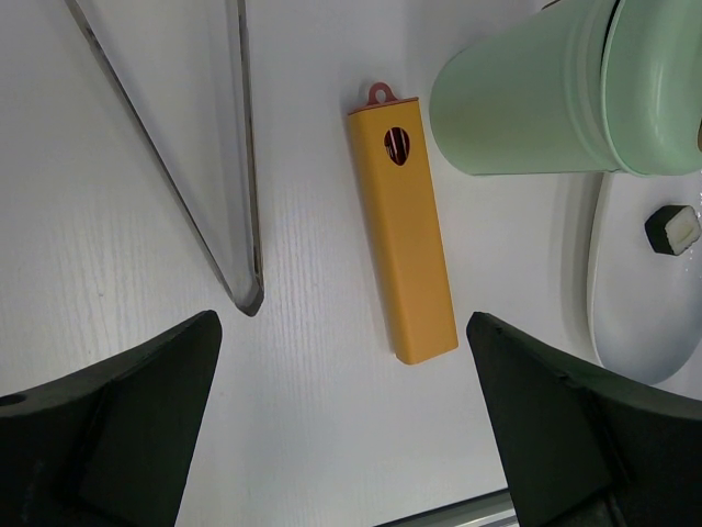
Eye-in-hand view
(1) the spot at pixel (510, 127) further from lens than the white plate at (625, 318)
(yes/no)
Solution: no
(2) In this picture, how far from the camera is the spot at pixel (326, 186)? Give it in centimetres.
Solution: 32.1
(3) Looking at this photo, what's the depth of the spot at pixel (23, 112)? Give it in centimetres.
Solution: 25.1
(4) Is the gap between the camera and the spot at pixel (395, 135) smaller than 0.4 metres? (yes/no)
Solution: yes
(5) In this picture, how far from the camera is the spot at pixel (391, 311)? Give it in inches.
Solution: 13.5
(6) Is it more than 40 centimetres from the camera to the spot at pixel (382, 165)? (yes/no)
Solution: no
